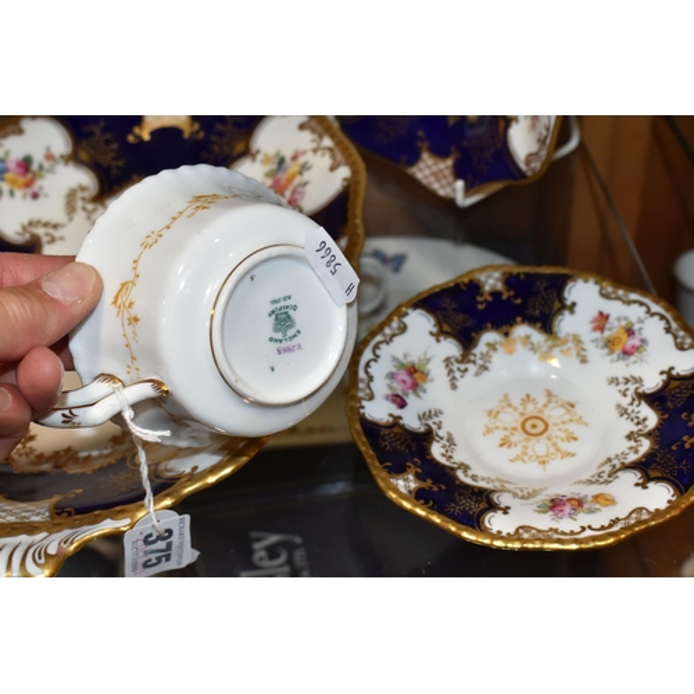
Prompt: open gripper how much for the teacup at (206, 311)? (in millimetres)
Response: 90 millimetres

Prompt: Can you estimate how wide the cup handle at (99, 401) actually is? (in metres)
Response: 0.013 metres

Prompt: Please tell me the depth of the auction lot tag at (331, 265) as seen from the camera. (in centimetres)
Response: 38.4 centimetres

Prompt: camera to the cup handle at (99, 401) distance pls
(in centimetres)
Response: 36.3 centimetres

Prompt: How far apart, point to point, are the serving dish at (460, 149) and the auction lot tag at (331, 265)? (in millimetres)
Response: 183 millimetres

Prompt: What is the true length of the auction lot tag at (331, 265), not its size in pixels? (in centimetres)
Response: 2.6 centimetres

